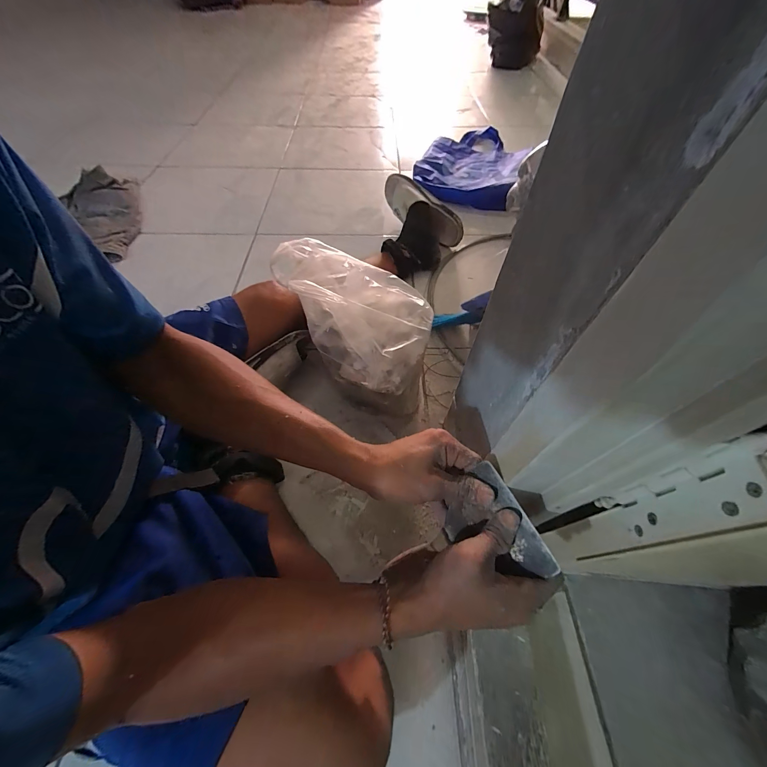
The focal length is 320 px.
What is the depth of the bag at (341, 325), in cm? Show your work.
Edge pixels: (270, 265), (429, 338)
Physical size ≈ 26.7 cm
Size in the image = √((429 − 270)² + (338 − 265)²) = 175 px
Depth = focal length × physical size / size in the image = 320 × 26.7 / 175 = 48.8 cm
